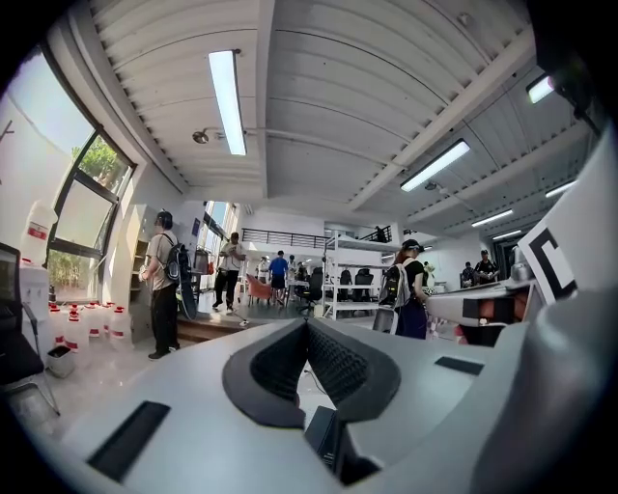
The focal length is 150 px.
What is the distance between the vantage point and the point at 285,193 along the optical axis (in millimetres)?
3010

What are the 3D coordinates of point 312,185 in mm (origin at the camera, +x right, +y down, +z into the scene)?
(156, -1256, 2747)

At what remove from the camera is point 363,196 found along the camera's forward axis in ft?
8.854

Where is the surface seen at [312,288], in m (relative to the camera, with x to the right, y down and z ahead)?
(0.193, 0.982, 3.491)

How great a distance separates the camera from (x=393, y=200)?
2919 mm

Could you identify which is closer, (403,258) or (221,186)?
(403,258)

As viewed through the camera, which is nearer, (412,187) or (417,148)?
(417,148)

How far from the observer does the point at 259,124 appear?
1273mm

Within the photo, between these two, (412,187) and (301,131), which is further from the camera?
(412,187)

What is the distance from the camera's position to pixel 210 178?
98.14 inches

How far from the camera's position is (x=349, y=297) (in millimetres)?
3533

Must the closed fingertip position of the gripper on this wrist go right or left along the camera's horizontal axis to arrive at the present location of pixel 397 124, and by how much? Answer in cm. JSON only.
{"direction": "right", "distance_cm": 111.1}

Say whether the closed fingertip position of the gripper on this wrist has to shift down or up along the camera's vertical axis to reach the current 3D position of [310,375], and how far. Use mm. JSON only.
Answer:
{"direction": "down", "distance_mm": 1358}

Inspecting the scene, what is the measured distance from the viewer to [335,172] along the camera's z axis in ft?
7.576

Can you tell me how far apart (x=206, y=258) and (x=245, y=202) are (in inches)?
88.95

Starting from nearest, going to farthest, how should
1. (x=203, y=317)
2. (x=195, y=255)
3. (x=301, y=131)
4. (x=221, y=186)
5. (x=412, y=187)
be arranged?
(x=301, y=131) → (x=412, y=187) → (x=203, y=317) → (x=221, y=186) → (x=195, y=255)

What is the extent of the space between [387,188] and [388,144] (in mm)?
1131

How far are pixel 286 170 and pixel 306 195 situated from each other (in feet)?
2.892

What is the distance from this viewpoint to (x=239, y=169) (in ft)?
7.497

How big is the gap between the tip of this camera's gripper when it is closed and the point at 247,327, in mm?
2616

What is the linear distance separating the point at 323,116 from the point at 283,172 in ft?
3.987

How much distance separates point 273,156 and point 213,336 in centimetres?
292.2

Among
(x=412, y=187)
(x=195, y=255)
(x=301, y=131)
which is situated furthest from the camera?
(x=195, y=255)

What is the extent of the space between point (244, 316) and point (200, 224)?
9.338ft

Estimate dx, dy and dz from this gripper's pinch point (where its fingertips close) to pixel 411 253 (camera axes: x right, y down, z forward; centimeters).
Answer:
(110.2, -0.9, 120.1)

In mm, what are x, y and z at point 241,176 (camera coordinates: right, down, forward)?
(-1188, -1391, 2482)

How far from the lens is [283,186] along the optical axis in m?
2.807
